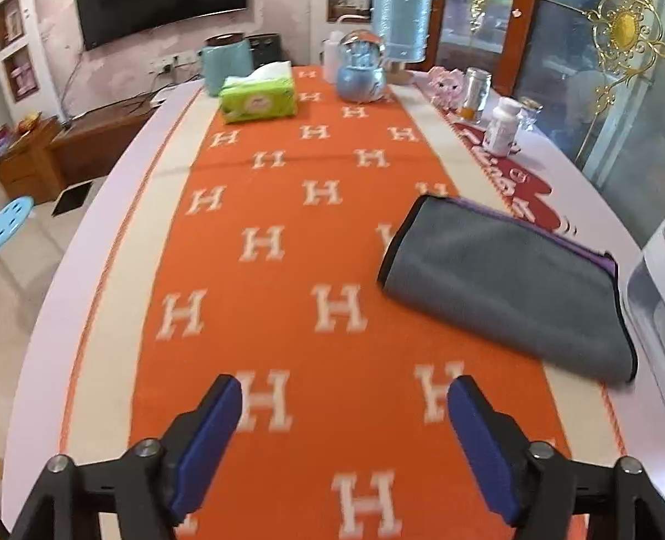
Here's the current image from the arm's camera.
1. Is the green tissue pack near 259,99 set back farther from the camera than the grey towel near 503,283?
Yes.
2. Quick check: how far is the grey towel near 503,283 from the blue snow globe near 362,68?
Approx. 50.5 cm.
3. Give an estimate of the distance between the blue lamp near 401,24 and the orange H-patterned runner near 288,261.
Approx. 63.5 cm.
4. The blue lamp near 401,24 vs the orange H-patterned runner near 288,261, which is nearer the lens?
The orange H-patterned runner.
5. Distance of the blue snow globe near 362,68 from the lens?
Approx. 58.6 cm.
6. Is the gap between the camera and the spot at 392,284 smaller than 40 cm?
Yes.
